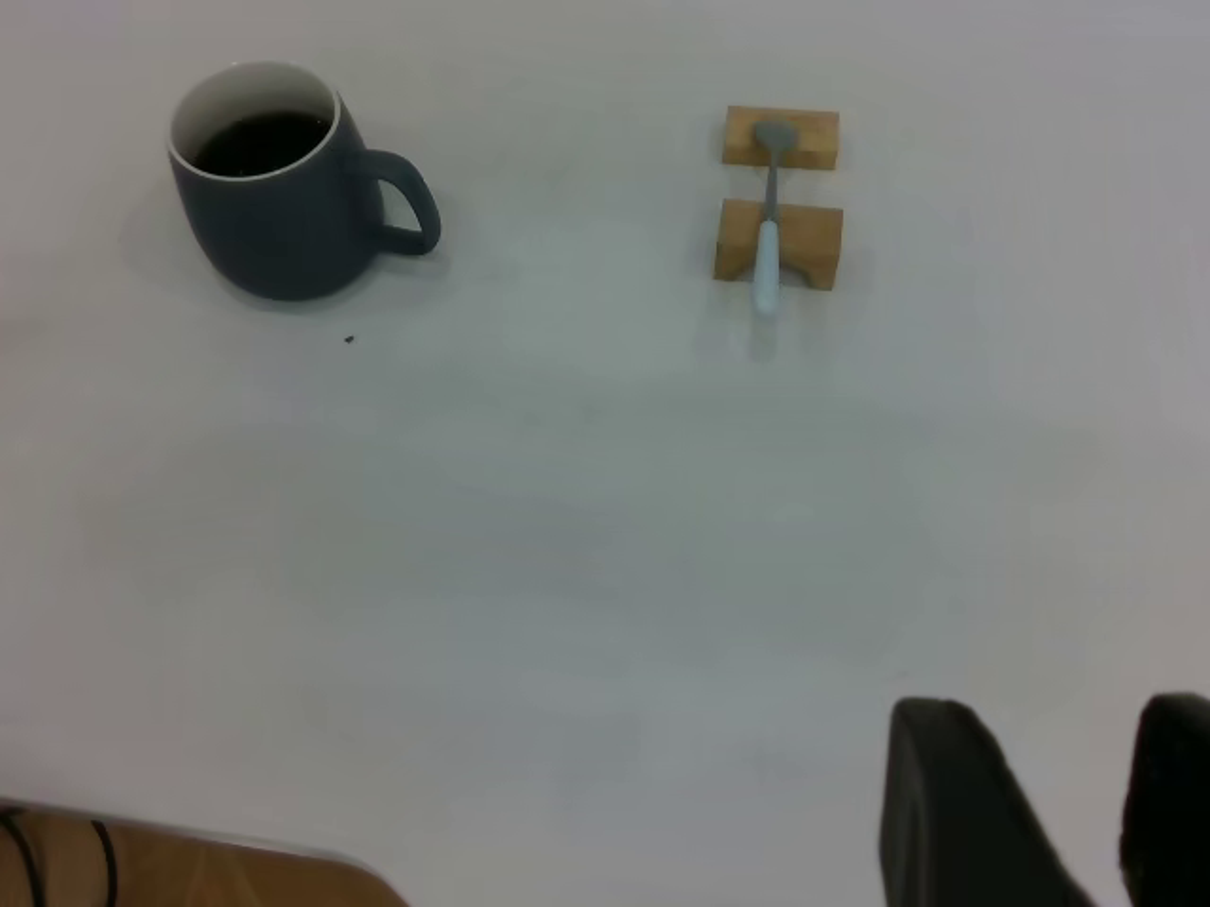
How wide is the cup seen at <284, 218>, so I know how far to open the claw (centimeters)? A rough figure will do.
9 cm
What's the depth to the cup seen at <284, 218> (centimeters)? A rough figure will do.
54 cm
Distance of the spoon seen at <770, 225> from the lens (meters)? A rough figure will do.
0.55 m
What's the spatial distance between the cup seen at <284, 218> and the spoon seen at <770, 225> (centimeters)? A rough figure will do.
23 cm
